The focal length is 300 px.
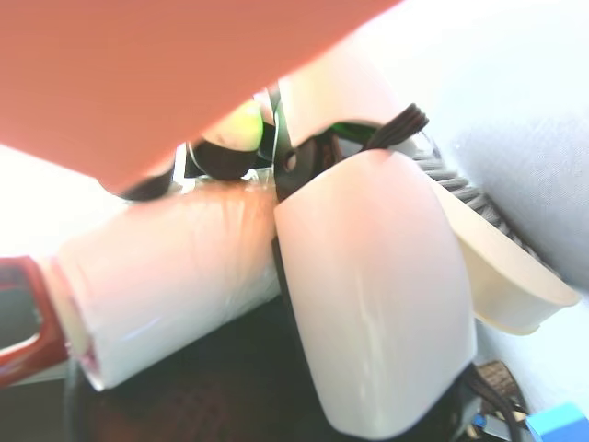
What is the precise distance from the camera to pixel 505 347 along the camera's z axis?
310 mm
